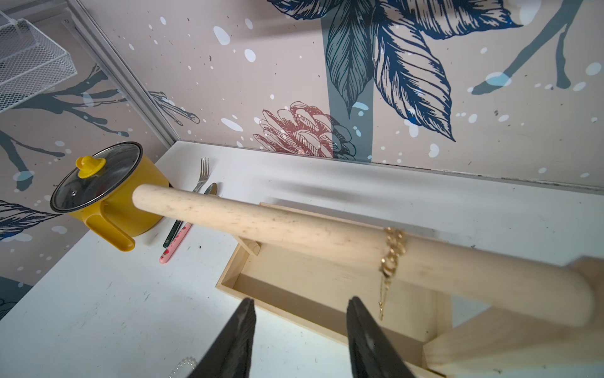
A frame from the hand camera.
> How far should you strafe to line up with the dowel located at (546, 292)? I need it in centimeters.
right by 8.0 centimeters
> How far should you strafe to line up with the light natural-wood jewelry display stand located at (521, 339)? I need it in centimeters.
right by 9.8 centimeters
